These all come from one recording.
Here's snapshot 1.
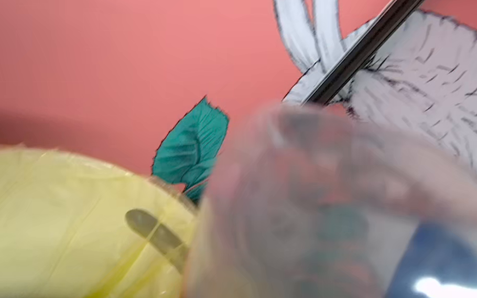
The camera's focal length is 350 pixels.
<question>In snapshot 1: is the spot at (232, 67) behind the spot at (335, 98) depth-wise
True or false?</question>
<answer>false</answer>
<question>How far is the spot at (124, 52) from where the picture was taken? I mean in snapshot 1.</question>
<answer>0.392 meters</answer>
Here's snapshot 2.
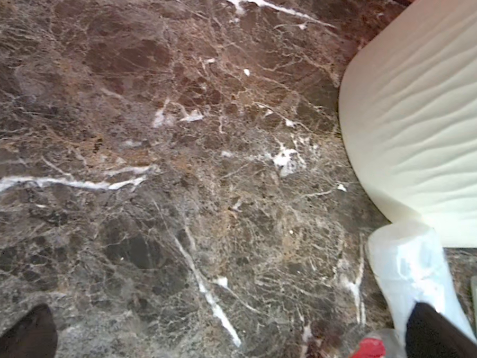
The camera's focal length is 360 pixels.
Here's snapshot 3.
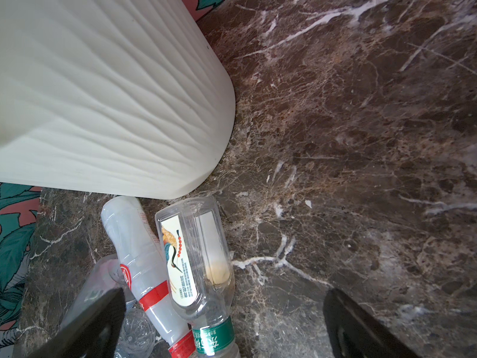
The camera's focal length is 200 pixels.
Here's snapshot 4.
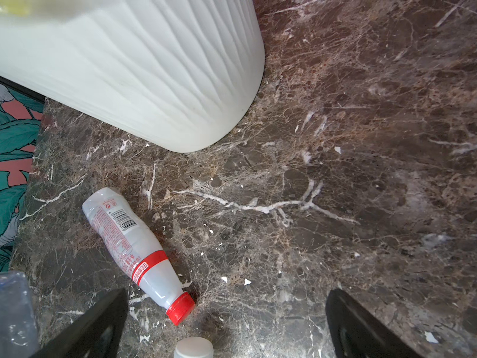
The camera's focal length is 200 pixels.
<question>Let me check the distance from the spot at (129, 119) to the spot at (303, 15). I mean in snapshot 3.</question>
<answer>0.238 meters</answer>
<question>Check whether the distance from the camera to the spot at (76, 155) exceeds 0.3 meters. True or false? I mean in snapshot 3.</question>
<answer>false</answer>
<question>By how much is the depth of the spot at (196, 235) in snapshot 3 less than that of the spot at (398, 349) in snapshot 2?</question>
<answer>0.091 meters</answer>
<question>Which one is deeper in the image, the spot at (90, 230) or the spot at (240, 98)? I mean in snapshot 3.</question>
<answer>the spot at (90, 230)</answer>
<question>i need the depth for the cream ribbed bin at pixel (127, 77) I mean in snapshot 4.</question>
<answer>0.150 meters</answer>
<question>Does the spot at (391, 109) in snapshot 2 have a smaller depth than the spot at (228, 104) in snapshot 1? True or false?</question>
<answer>true</answer>
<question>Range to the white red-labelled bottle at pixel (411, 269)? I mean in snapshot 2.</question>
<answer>0.285 meters</answer>
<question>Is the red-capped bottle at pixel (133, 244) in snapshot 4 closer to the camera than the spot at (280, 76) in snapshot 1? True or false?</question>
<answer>true</answer>
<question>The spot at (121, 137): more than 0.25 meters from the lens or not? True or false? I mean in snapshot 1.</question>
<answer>true</answer>
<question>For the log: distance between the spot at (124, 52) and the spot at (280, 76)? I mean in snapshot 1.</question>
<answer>0.296 meters</answer>
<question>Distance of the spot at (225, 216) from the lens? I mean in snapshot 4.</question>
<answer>0.250 meters</answer>
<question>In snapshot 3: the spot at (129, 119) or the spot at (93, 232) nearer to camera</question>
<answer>the spot at (129, 119)</answer>
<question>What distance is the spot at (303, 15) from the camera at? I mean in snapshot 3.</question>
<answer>0.253 meters</answer>
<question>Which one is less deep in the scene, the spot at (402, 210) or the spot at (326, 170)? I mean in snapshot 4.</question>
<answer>the spot at (402, 210)</answer>
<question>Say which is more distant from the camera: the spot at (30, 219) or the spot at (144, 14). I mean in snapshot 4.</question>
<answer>the spot at (30, 219)</answer>
